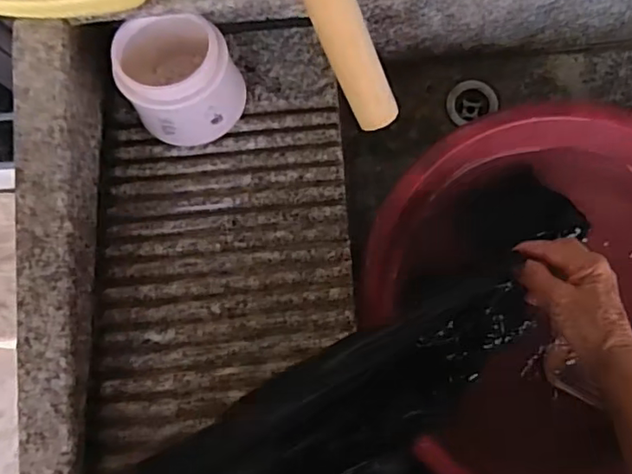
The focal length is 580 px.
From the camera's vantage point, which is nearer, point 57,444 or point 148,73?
point 57,444

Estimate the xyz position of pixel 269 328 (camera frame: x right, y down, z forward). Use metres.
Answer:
(-0.036, 0.079, 0.496)

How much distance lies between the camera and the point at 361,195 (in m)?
0.656

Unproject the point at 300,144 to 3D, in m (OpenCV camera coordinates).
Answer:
(-0.010, -0.085, 0.557)

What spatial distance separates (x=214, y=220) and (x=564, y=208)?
338 mm

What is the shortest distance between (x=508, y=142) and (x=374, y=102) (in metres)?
0.265

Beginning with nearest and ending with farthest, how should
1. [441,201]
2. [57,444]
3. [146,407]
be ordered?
1. [57,444]
2. [146,407]
3. [441,201]

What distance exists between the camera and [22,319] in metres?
0.453

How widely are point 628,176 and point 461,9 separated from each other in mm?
240

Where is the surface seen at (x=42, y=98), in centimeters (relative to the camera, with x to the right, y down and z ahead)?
(-20.6, -10.6, 48.9)

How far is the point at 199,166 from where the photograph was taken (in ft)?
1.839

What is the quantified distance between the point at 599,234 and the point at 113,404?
485 mm

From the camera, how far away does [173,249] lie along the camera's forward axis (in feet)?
1.741

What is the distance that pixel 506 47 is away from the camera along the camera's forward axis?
650mm

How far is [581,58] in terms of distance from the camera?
25.87 inches

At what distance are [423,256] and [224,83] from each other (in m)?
0.238

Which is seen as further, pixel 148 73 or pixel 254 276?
pixel 148 73

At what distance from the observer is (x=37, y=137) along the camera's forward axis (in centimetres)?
48.1

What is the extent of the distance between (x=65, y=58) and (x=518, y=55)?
47.6cm

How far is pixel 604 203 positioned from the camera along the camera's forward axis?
0.565 m

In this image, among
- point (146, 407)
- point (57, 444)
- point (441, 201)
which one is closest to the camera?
point (57, 444)

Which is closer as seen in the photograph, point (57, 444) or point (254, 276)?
point (57, 444)

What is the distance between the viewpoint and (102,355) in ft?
1.668
